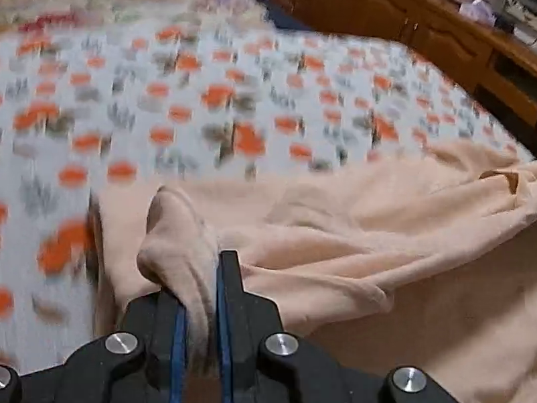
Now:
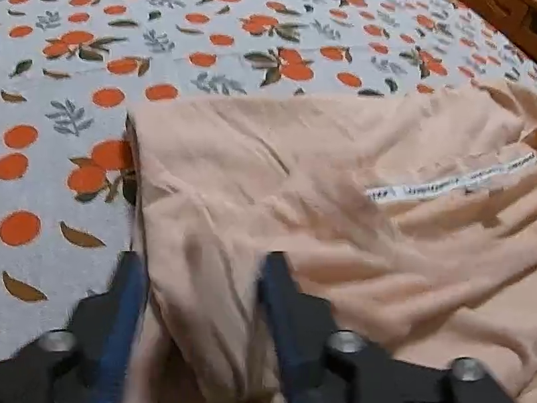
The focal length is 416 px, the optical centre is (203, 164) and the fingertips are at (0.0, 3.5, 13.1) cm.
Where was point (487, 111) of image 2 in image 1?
[431, 178]
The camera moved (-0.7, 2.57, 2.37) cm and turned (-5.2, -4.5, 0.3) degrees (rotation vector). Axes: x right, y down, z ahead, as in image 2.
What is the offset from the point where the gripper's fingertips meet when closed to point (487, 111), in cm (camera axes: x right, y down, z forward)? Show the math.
Match in image 1: (431, 178)
Lens distortion: too large to triangulate
Depth by eye ≈ 24.6 cm
Right of the camera ≈ 20.5 cm
Down from the camera ≈ -3.8 cm
Offset = (right, down, depth) − fingertips = (20.5, -3.8, 24.6) − (0.0, 3.5, 13.1) = (20.5, -7.3, 11.5) cm
Would closing now pinch that exact spot? no
